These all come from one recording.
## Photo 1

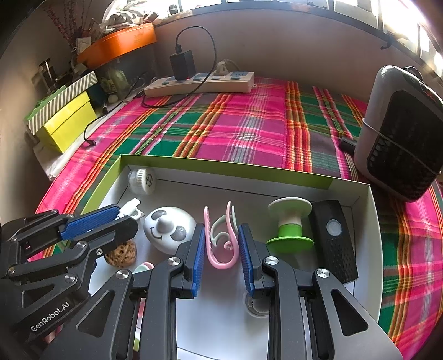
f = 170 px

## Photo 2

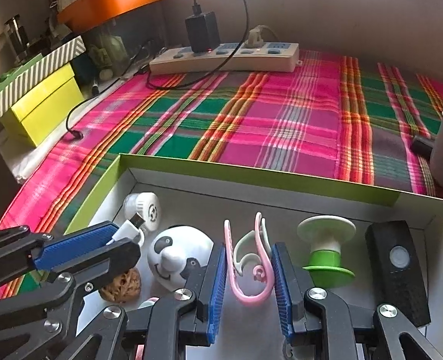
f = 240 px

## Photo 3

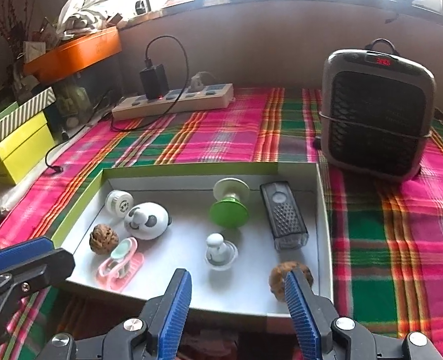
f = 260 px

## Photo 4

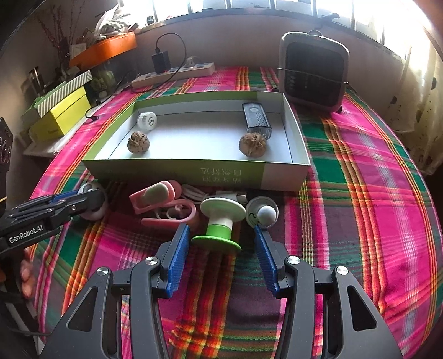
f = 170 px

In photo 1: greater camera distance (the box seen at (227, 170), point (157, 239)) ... the box seen at (227, 170)
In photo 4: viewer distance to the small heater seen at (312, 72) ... 0.187m
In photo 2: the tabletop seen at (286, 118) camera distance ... 0.223m
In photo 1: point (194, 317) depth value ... 0.092m
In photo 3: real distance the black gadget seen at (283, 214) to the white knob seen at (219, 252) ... 0.058m
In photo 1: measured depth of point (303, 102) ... 0.254m
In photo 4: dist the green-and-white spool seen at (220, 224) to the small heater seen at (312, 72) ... 0.253m
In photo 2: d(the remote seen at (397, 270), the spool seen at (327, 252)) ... 0.042m
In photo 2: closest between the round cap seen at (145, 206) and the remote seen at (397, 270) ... the remote
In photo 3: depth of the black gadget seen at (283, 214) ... 0.193m
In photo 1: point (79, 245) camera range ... 0.072m
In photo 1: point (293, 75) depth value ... 0.333m
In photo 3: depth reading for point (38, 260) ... 0.109m
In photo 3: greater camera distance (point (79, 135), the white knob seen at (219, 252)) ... point (79, 135)
